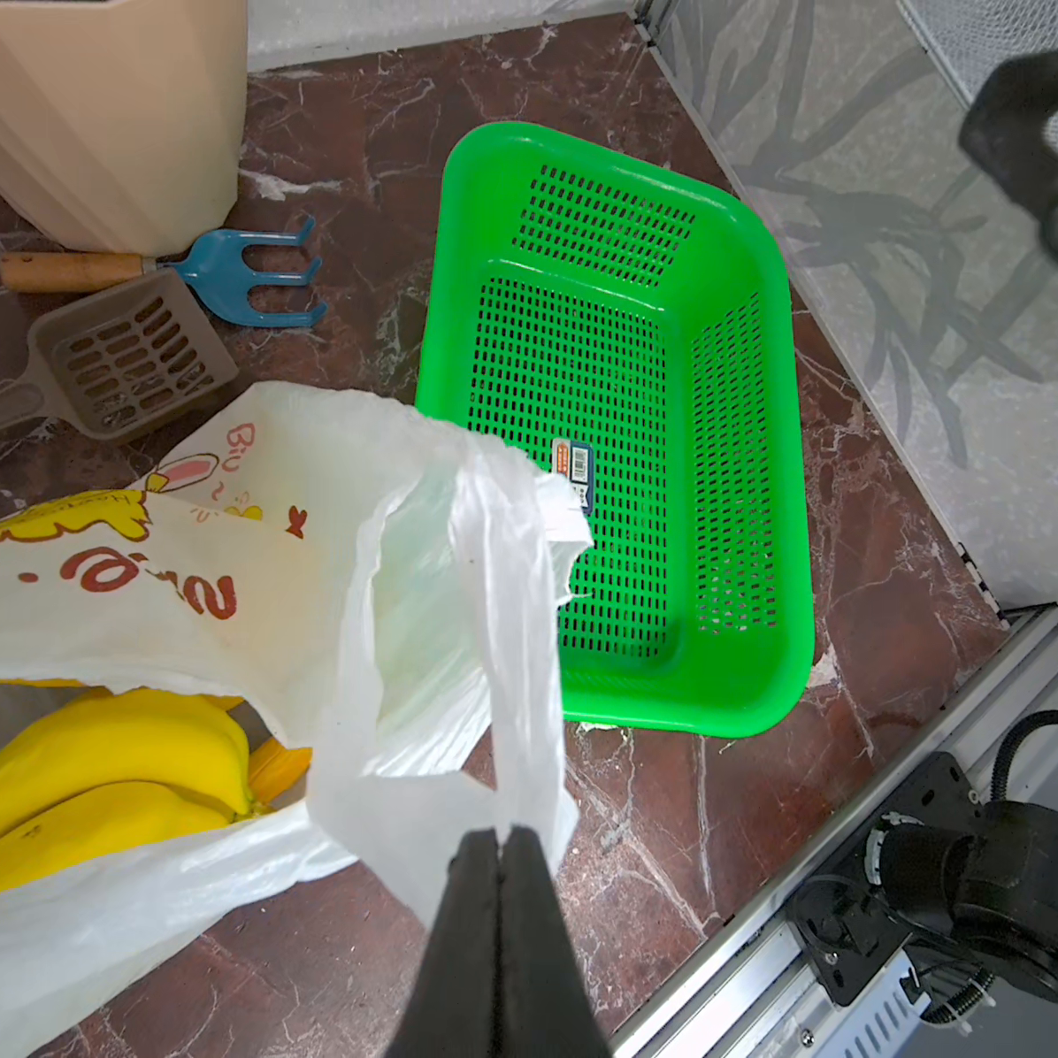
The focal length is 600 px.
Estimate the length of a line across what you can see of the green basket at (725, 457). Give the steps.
Real size: about 37.6 cm
Edge pixels: (590, 143), (631, 726)
Size in the image = sqrt((631 - 590)^2 + (726 - 143)^2) = 584 px
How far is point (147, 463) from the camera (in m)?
0.383
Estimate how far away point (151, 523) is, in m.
0.248
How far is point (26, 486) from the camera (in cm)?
36.1
